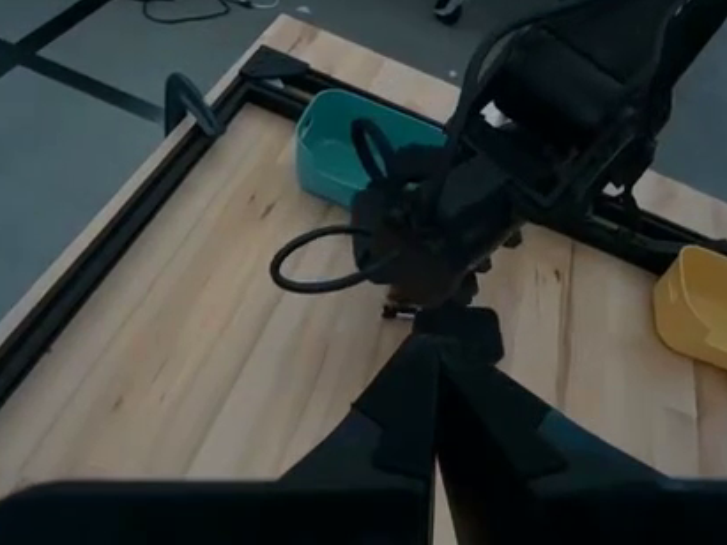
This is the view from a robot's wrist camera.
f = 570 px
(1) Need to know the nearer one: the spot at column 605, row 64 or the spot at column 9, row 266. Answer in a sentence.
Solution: In the depth comparison of the spot at column 605, row 64 and the spot at column 9, row 266, the closer one is the spot at column 605, row 64.
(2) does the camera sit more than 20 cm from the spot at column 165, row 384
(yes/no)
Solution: yes
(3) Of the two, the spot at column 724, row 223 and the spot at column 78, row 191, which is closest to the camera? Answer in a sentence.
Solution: For the spot at column 724, row 223 versus the spot at column 78, row 191, closer to the camera is the spot at column 724, row 223.
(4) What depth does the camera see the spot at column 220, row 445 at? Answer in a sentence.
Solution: The depth of the spot at column 220, row 445 is 40.6 cm.
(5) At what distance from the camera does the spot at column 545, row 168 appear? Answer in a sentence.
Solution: The spot at column 545, row 168 is at a depth of 31.0 cm.
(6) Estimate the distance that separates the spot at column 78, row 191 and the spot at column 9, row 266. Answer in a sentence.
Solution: The straight-line distance between the spot at column 78, row 191 and the spot at column 9, row 266 is 27.0 cm.
